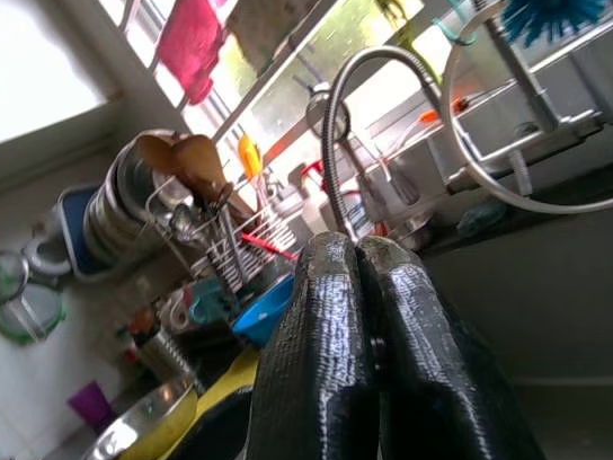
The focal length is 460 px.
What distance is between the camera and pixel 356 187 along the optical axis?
695mm

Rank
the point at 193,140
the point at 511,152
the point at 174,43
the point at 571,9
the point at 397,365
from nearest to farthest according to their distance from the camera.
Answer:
the point at 397,365, the point at 571,9, the point at 511,152, the point at 193,140, the point at 174,43

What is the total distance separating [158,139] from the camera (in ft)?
2.365

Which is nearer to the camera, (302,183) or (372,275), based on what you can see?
(372,275)

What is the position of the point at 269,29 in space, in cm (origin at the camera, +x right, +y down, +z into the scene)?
(-5.9, -31.4, 70.2)

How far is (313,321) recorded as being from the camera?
63 mm

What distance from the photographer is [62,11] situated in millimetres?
1031

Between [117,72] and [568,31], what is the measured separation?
975mm

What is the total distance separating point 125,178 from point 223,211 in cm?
22.2

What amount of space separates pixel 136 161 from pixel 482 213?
60.4 centimetres

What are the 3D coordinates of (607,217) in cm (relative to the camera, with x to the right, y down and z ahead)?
(30.3, -1.3, 44.5)

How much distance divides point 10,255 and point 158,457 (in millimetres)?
737

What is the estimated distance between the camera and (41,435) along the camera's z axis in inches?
39.15

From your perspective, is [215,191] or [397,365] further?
[215,191]

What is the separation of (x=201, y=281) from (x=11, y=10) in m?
0.745

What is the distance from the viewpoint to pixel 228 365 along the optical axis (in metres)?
0.735

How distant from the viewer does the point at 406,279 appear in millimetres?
73

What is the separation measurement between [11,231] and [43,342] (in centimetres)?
27.3

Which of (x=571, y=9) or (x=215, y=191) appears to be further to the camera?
(x=215, y=191)

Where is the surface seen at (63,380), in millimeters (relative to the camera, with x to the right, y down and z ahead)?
(-563, 348, 1048)

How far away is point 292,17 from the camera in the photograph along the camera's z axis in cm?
66.5

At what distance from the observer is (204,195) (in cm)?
75.4

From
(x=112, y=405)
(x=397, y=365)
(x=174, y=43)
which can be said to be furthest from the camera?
(x=112, y=405)
